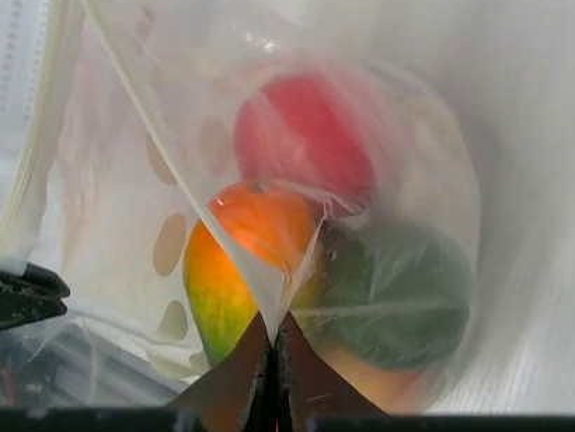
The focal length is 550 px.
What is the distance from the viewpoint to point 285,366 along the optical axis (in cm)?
9.9

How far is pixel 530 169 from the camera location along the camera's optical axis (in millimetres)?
330

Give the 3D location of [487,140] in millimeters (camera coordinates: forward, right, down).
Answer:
(344, 123, -46)

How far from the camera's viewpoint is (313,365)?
3.92 inches

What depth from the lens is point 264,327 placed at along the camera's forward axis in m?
0.12

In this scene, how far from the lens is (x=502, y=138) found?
0.34 m

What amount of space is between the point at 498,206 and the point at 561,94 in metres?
0.07

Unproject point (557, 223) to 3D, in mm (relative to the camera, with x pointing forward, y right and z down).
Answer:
(321, 157, 5)

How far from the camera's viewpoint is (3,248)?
173mm

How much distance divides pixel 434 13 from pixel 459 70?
43 millimetres

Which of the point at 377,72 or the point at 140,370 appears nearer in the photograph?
the point at 377,72

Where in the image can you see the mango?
(218, 285)

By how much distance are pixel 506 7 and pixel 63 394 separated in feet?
1.59

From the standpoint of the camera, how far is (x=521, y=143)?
0.33 m

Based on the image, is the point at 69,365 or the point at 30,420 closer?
the point at 30,420

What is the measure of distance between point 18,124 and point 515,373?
52.1 cm

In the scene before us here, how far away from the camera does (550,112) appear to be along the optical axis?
32.8 cm

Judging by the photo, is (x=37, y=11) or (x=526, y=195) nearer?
(x=526, y=195)
